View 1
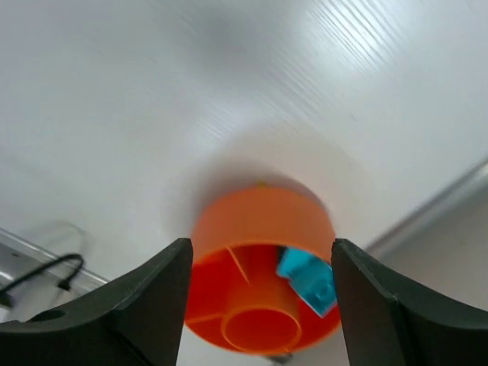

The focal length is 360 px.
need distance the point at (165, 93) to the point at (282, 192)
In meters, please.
0.130m
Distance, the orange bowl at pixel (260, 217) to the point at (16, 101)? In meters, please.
0.227m
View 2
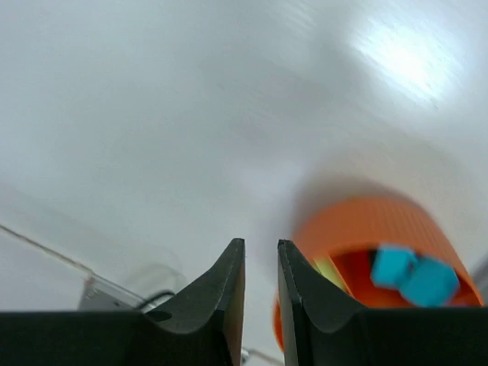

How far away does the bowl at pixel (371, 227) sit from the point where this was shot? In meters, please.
0.242m
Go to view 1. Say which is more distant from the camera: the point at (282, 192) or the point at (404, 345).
The point at (282, 192)
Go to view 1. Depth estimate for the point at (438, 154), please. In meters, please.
0.319m
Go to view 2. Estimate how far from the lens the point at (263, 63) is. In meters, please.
0.287m
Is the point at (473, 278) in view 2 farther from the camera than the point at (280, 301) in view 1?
Yep
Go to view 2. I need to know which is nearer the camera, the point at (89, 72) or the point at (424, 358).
The point at (424, 358)
